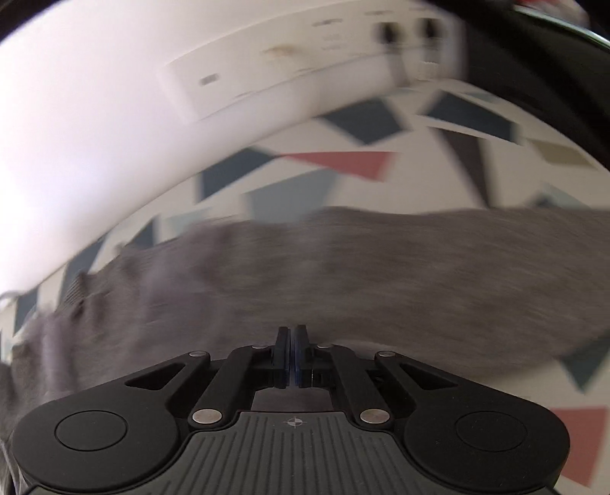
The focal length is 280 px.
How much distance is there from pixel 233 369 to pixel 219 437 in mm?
31

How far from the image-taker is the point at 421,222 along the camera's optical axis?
20.4 cm

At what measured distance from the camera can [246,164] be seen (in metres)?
0.353

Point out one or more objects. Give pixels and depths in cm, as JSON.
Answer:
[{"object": "long white socket strip", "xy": [290, 72], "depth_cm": 32.9}, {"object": "white wall", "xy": [76, 95], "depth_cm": 24.5}, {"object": "white tabletop", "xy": [381, 130], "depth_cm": 31.2}]

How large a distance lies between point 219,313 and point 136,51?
0.334 meters

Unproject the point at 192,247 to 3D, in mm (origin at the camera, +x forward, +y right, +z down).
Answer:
(255, -89, -18)

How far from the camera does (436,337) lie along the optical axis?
0.503 feet

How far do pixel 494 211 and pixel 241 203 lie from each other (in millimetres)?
250

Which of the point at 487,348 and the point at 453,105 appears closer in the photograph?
the point at 487,348

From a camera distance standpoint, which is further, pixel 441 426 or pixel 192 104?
pixel 192 104

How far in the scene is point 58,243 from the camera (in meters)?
0.370

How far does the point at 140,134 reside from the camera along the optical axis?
0.324 meters

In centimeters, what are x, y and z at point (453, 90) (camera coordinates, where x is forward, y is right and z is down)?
(33.9, 26.1, -28.3)

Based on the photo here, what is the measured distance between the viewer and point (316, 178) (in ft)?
0.952

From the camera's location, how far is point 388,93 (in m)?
0.374

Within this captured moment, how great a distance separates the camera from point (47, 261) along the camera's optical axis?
14.88 inches

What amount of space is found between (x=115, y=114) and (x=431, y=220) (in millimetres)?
388
